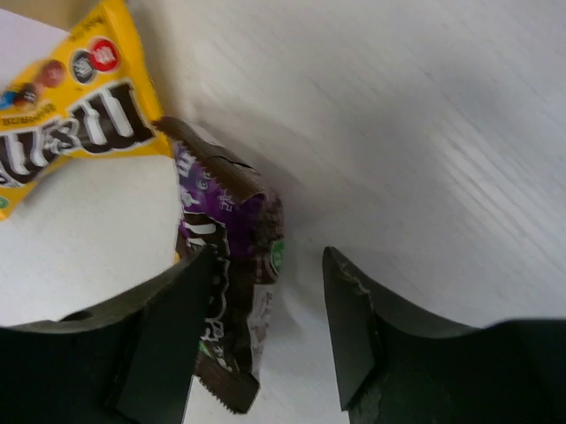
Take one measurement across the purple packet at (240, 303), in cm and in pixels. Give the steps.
Real size ≈ 10.1 cm
Endpoints: (212, 142), (257, 394)
Size in the image = sqrt((257 - 212)^2 + (394 - 142)^2) = 256 px
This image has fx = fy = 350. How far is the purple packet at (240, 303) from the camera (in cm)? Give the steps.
Distance from the camera = focal length * real size / size in the image = 350 * 10.1 / 256 = 13.8 cm
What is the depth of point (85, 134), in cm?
14.3
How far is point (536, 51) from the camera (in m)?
0.109
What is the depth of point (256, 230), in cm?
12.4
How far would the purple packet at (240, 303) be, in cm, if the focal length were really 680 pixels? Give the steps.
Distance from the camera = focal length * real size / size in the image = 680 * 10.1 / 256 = 26.8 cm
